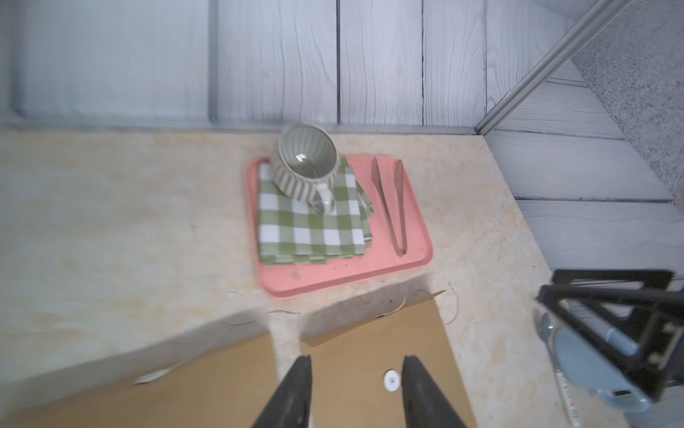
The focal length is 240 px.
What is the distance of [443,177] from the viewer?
1.779 feet

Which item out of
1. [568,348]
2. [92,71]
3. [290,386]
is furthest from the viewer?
[568,348]

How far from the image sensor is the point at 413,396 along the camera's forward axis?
2.95 inches

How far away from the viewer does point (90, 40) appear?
0.904ft

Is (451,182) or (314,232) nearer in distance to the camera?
(314,232)

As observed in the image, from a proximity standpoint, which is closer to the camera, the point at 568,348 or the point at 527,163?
the point at 568,348

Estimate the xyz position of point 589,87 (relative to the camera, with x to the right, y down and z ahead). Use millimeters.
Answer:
(492, -272, 494)

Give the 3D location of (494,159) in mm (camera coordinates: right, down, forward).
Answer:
(389, -170, 646)

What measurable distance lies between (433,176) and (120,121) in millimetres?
548

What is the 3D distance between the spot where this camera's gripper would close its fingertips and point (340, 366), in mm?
262

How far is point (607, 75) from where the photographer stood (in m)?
0.473

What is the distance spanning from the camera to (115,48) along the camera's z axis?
0.948 feet

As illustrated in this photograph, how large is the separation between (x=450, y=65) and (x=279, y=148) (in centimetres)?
40.0

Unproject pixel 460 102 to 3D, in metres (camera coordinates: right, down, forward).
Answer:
(0.268, -0.283, 0.581)

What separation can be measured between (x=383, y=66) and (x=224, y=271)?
424mm

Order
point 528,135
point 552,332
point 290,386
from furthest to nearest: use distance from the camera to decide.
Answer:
point 528,135, point 552,332, point 290,386

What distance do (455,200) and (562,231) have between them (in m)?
0.277

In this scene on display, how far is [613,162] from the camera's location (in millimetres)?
478

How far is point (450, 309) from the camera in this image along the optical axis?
1.384ft

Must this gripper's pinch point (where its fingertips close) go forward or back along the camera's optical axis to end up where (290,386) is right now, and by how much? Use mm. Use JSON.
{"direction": "back", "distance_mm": 20}

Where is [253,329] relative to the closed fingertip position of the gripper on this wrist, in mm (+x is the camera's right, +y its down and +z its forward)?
(-124, 71, 210)

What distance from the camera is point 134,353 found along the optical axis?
259 millimetres

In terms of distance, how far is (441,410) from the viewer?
0.065m

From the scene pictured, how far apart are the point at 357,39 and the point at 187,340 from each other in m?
0.474

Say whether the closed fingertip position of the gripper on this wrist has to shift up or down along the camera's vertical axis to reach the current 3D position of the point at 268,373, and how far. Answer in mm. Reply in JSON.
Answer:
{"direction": "down", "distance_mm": 118}

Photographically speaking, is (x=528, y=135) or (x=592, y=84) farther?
(x=528, y=135)

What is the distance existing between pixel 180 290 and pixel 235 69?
0.996 ft
